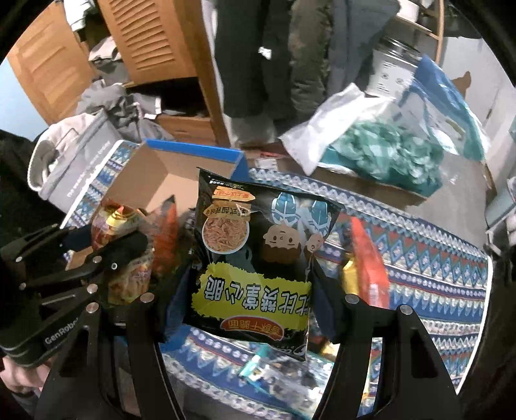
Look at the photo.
How much is the width of the black snack bag at pixel (258,236)?
Answer: 6 cm
Depth estimate for the black snack bag at pixel (258,236), please.
Answer: 10 cm
